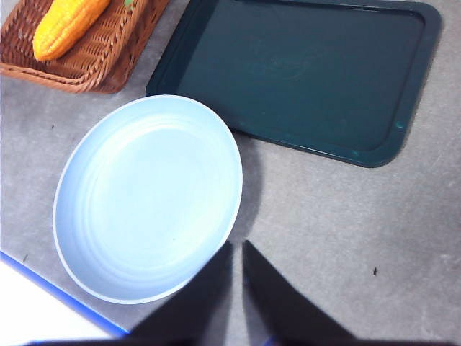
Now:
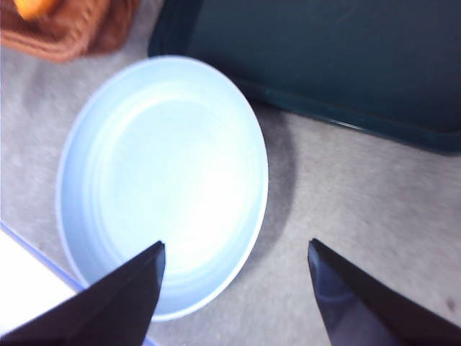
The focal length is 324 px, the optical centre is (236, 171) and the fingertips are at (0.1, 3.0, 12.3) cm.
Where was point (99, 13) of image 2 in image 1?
[112, 57]
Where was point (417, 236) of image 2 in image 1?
[349, 224]
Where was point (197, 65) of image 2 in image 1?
[189, 102]
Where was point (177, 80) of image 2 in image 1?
[170, 113]
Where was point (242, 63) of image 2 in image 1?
[224, 103]
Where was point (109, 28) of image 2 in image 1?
[115, 72]
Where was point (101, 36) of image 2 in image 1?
[109, 76]
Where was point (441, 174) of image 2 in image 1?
[365, 179]
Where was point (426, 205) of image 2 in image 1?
[355, 201]
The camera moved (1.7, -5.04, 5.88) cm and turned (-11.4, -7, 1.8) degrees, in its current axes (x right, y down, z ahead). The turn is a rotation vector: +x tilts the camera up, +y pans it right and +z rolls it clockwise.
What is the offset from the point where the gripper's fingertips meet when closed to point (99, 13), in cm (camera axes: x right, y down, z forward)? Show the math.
Same point in image 1: (112, 57)
Lens distortion: small
With the camera's turn undone = (112, 57) rotated by (11.4, 7, -1.8) degrees = (142, -12)
Parallax in x = 142 - 99 = 43 px
Pixels from centre = 142 - 236 = -94 px
Depth = (focal length · move right - pixels from centre · move ahead) / parallax = (324 · 1.7 - (-94) · 5.88) / 43 = (550.8 - (-552.72)) / 43 = 1103.52 / 43 = 25.7 cm
Right of the camera = (x - centre x) · depth / focal length = (99 - 236) · 25.7 / 324 = -10.9 cm
Down from the camera = (y - centre y) · depth / focal length = (13 - 171) · 25.7 / 324 = -12.5 cm
Offset = (right, down, depth) - fingertips = (-10.9, -12.5, 25.7) - (0.1, 3.0, 12.3) = (-11.0, -15.5, 13.4) cm
Between the fingers? no
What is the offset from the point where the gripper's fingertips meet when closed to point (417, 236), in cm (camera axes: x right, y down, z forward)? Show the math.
Same point in image 1: (349, 224)
Lens distortion: small
With the camera's turn undone = (349, 224) rotated by (11.4, 7, -1.8) degrees = (395, 156)
Parallax in y = 156 - 236 = -80 px
Pixels from centre = 156 - 171 = -15 px
Depth = (focal length · move down - pixels from centre · move ahead) / parallax = (324 · (-5.04) - (-15) · 5.88) / (-80) = (-1632.96 - (-88.2)) / (-80) = -1544.76 / (-80) = 19.3 cm
Right of the camera = (x - centre x) · depth / focal length = (417 - 236) · 19.3 / 324 = 10.8 cm
Down from the camera = (y - centre y) · depth / focal length = (236 - 171) · 19.3 / 324 = 3.9 cm
Offset = (right, down, depth) - fingertips = (10.8, 3.9, 19.3) - (0.1, 3.0, 12.3) = (10.7, 0.9, 7.0) cm
Between the fingers? no
